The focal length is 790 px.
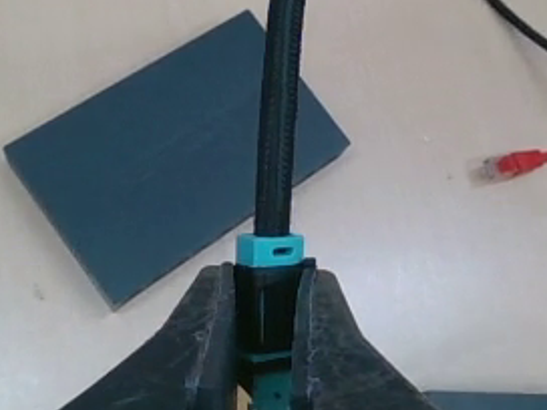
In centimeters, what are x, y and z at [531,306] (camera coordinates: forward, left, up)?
(46.5, -15.5, -6.1)

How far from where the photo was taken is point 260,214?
5.52 inches

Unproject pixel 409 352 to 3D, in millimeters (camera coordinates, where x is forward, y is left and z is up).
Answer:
(441, -77, -83)

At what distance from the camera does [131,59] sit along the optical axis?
45.5 cm

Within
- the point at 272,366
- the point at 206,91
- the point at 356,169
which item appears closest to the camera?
the point at 272,366

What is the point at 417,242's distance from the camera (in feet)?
1.513

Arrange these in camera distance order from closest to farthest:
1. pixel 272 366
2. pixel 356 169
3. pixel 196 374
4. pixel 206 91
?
pixel 196 374 → pixel 272 366 → pixel 206 91 → pixel 356 169

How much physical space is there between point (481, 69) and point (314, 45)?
113 millimetres

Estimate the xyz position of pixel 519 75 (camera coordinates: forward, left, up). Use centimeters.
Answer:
(51.2, -16.3, 8.6)

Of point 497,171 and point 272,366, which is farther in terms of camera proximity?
point 497,171

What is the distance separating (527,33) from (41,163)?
0.323m

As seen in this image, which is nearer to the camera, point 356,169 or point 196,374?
point 196,374

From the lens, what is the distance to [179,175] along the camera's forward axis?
0.416 meters

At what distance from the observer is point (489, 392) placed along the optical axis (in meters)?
0.428

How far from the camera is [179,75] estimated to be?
17.03 inches

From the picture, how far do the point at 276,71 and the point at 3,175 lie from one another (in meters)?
0.317

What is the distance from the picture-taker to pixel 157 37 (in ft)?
1.520

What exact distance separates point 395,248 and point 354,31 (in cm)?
14.1

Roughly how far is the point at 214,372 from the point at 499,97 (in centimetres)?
44.2

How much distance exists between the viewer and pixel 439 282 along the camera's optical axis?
0.457 metres

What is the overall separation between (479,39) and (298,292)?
417 millimetres

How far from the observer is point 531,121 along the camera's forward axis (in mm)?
503

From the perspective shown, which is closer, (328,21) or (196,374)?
(196,374)
